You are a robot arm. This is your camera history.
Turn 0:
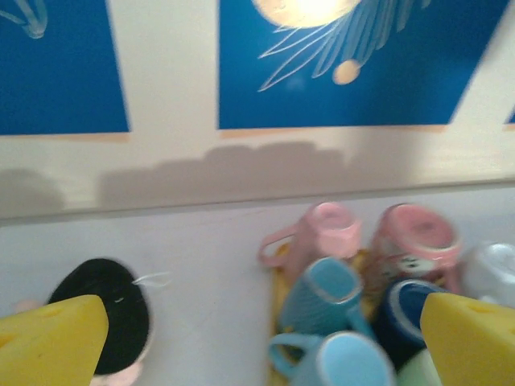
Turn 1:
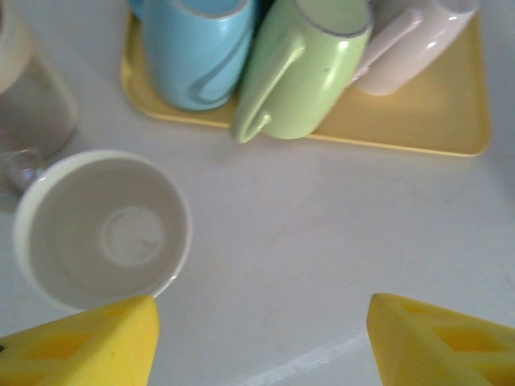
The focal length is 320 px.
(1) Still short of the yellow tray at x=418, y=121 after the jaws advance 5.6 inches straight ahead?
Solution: yes
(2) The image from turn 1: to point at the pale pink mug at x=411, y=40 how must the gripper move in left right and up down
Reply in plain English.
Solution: Lining the jaws up with the pale pink mug at x=411, y=40 requires a translation of 4.8 inches right and 2.9 inches up.
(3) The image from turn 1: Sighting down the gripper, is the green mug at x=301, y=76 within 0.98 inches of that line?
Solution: no
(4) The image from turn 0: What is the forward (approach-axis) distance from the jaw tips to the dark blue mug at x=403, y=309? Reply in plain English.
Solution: Along the gripper's pointing direction, the dark blue mug at x=403, y=309 lies ahead of the fingertips by 6.1 inches.
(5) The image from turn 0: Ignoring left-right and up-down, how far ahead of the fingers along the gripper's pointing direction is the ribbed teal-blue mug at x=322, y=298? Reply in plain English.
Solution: The ribbed teal-blue mug at x=322, y=298 lies ahead of the gripper tips, along the gripper axis, by 5.8 inches.
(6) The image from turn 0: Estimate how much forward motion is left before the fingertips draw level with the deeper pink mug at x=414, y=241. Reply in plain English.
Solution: The fingertips would draw level with the deeper pink mug at x=414, y=241 after a forward move of 8.2 inches.
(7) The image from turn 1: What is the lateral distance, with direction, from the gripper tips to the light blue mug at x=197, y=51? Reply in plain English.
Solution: The arm's lateral step to align the jaws with the light blue mug at x=197, y=51 is 1.6 inches left.
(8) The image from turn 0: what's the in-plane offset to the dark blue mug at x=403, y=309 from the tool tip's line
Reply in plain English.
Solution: The end effector points straight at the dark blue mug at x=403, y=309 after shifting 5.4 inches right and 6.3 inches down.
